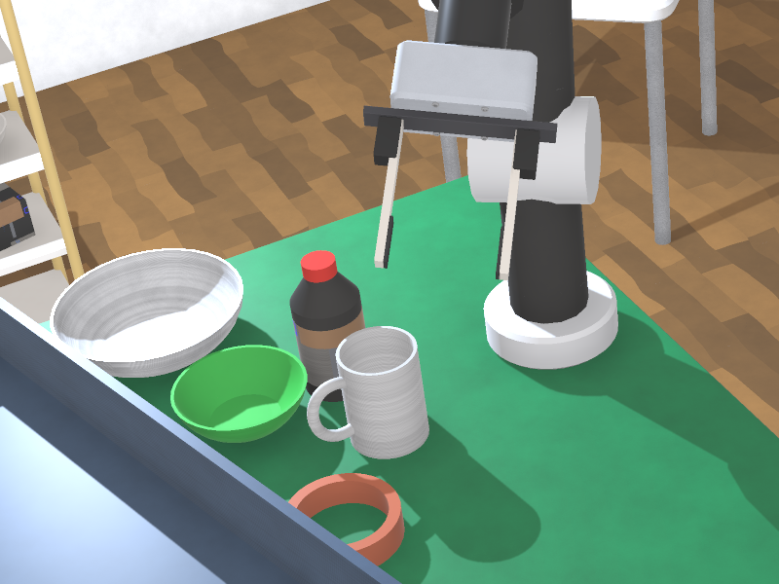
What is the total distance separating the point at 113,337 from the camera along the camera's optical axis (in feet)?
5.586

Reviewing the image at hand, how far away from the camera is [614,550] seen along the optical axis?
4.552 ft

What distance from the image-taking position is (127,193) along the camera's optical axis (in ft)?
11.563

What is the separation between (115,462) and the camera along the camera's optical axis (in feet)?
5.082

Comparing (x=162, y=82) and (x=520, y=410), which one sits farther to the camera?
(x=162, y=82)

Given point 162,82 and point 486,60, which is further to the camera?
point 162,82

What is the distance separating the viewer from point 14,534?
4.881 ft

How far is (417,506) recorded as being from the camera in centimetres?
145.8

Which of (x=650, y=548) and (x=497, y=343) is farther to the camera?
(x=497, y=343)

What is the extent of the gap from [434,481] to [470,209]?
415 mm

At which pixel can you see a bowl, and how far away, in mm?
(149, 310), 1730 mm

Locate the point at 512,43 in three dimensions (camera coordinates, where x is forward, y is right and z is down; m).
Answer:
(1.453, 0.100, -0.201)

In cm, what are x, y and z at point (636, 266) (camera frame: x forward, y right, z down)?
(309.9, 42.6, -4.4)

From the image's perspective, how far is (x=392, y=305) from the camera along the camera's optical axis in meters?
1.696

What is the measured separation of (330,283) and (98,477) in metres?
0.258

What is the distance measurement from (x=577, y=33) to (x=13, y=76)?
1.575m

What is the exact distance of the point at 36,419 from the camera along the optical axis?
1.615m

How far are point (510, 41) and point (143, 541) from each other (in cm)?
50.3
